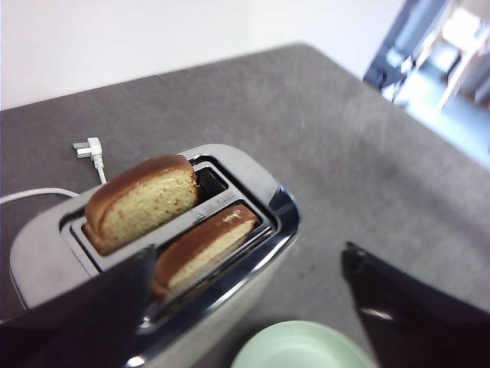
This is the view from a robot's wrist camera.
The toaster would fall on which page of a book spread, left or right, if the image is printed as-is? left
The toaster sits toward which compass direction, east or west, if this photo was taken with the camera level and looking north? west
